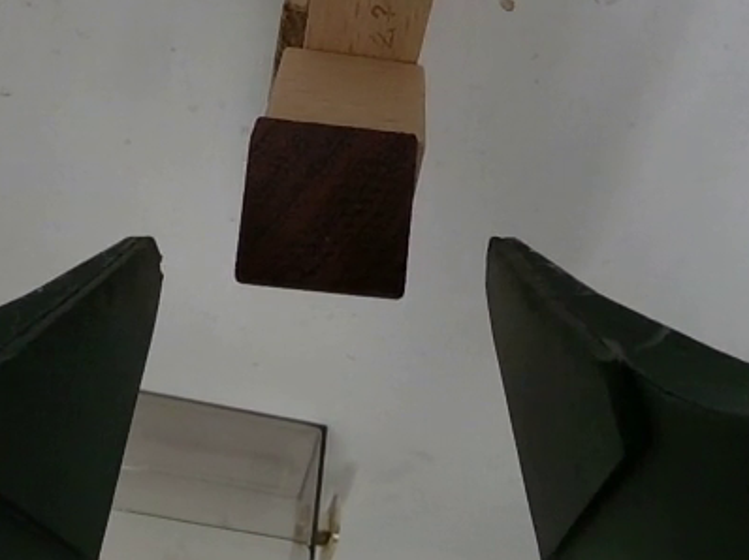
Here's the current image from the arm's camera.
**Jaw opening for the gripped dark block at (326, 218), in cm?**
about 3.0 cm

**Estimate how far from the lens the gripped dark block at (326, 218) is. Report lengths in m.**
about 0.132 m

